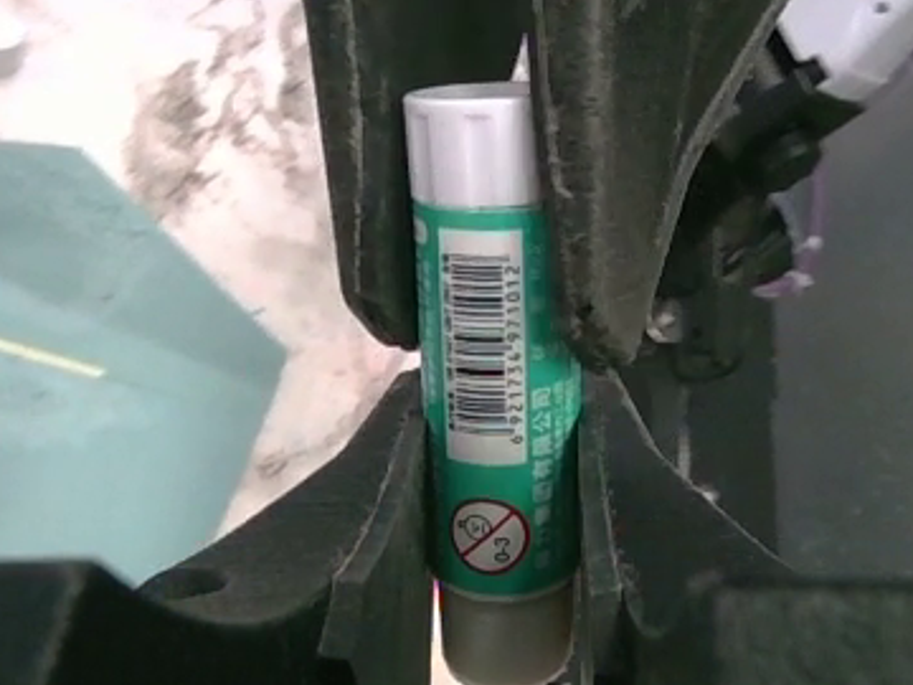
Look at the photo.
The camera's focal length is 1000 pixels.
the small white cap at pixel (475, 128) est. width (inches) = 0.6
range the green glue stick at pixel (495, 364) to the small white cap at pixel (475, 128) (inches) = 1.1
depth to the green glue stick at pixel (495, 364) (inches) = 4.5
